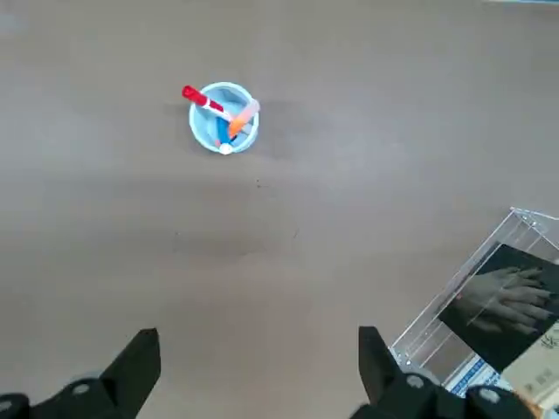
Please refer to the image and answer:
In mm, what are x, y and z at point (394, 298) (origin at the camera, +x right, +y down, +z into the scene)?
(193, 150, 574)

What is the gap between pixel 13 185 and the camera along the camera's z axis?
0.552 metres

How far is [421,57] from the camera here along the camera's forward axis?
0.527 m

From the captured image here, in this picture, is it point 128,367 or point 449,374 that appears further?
point 449,374

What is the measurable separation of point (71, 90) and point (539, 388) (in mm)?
756

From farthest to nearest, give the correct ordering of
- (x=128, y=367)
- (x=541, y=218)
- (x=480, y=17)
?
(x=541, y=218), (x=480, y=17), (x=128, y=367)

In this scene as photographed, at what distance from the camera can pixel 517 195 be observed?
1.812 feet

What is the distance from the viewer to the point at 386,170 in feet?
1.798

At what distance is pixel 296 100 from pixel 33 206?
0.466m

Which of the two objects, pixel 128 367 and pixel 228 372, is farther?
pixel 228 372

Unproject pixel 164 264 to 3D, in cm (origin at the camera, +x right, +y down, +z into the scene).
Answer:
(-19.5, 8.9, 56.7)

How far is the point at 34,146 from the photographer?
0.545 m

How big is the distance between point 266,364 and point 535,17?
707 mm

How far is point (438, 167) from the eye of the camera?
0.547m

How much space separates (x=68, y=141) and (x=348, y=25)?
48.3 cm

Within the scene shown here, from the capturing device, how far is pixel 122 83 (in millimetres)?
533

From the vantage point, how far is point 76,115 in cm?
53.9
